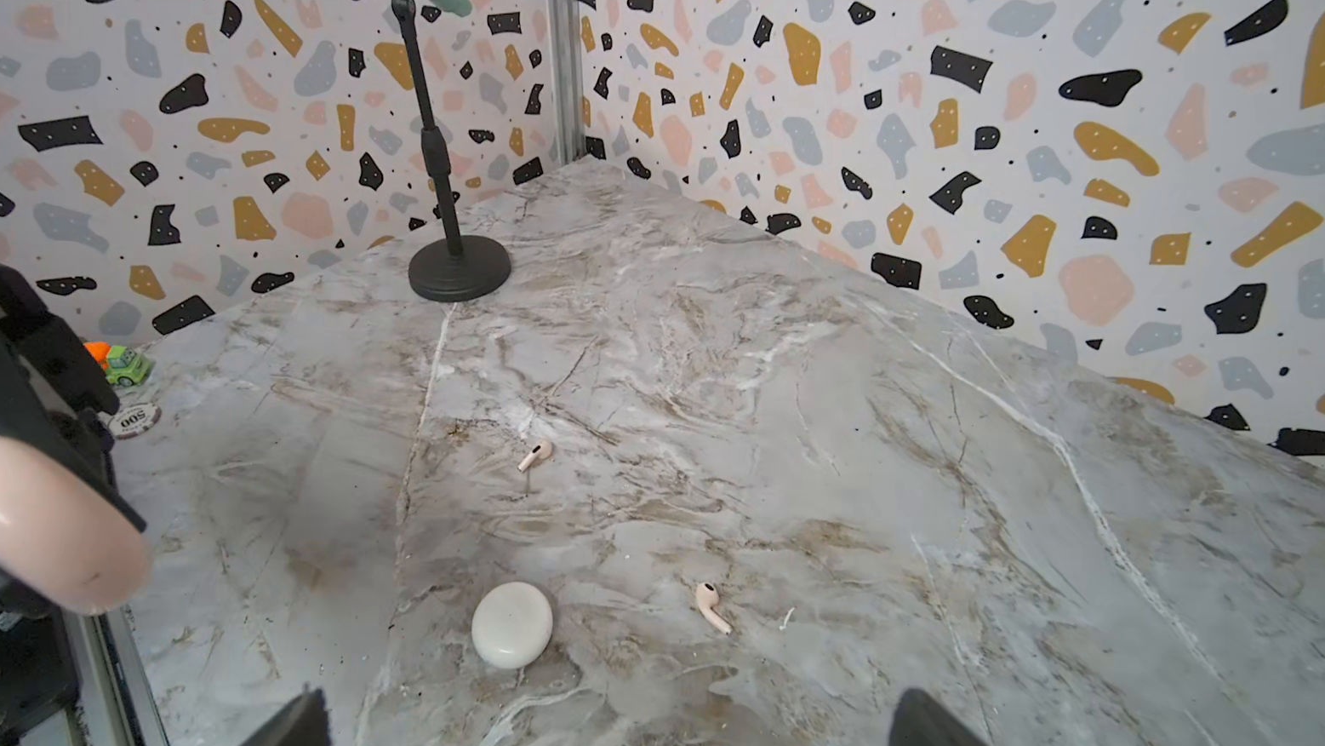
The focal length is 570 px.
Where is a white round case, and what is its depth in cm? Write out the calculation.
Location: (511, 624)
Edge pixels: (476, 607), (548, 643)
Span in the image = √((548 − 476)² + (643 − 607)²) = 80 px
Actual span ≈ 5.0 cm
Distance from the camera = focal length × actual span / span in the image = 570 × 5.0 / 80 = 35.6 cm
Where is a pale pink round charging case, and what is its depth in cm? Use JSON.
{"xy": [34, 518], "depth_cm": 12.9}
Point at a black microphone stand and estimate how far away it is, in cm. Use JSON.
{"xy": [459, 279], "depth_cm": 63.2}
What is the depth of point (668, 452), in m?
0.469
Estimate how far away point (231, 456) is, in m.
0.476
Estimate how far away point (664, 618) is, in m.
0.372
